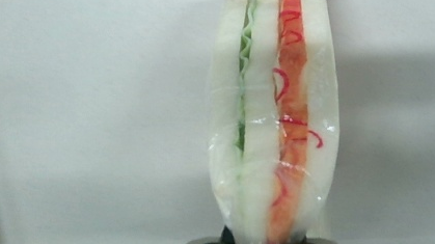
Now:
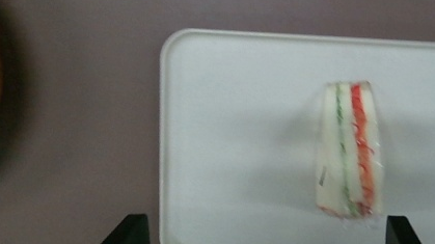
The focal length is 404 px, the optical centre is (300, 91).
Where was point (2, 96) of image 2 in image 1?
out of view
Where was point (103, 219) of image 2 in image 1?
out of view
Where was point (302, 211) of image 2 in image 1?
hidden
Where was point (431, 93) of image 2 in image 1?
out of view
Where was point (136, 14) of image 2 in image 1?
out of view
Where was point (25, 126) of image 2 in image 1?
out of view
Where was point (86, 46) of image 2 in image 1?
out of view
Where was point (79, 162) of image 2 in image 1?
out of view
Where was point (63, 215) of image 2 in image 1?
out of view
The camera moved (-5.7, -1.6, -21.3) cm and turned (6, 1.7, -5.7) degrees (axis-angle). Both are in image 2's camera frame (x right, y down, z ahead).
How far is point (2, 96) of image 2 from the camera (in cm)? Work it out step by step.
Same point in image 1: out of view, so can't triangulate
Estimated depth ≈ 42.9 cm
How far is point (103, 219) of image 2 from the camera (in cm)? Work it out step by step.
Same point in image 1: out of view, so can't triangulate
Estimated depth ≈ 45.2 cm
